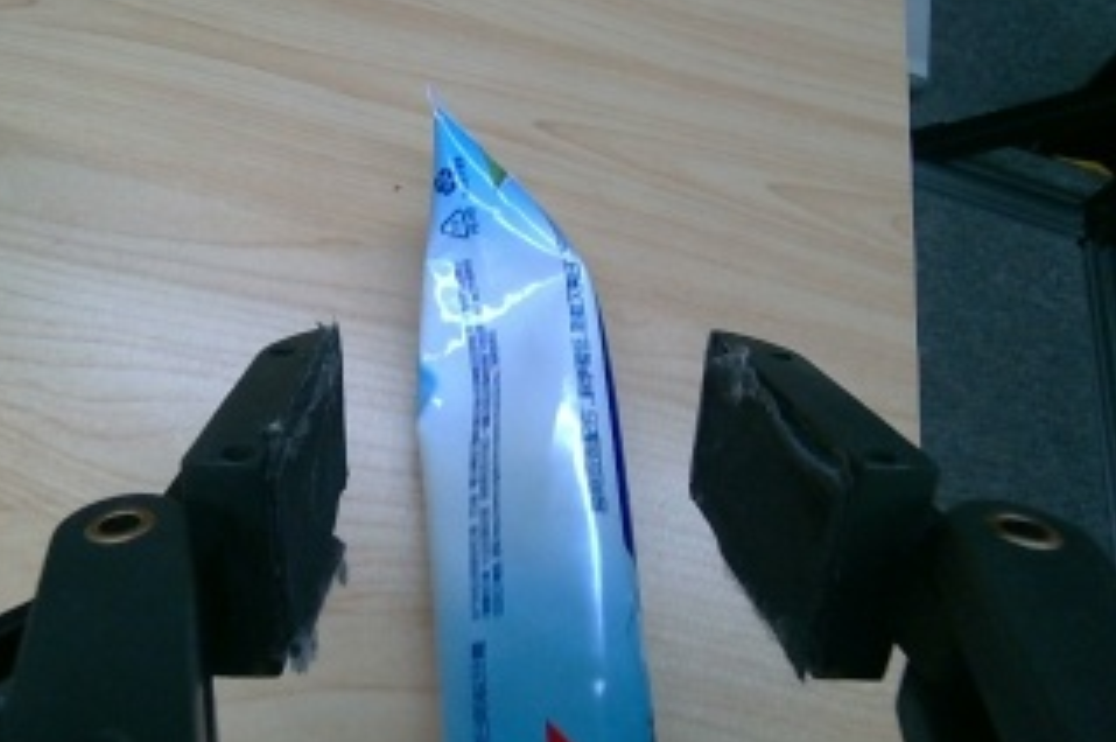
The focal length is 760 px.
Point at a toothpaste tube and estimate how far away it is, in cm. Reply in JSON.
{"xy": [547, 705], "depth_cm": 13.4}
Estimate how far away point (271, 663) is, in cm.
7.7
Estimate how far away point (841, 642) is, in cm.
7.5
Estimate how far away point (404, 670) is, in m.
0.167
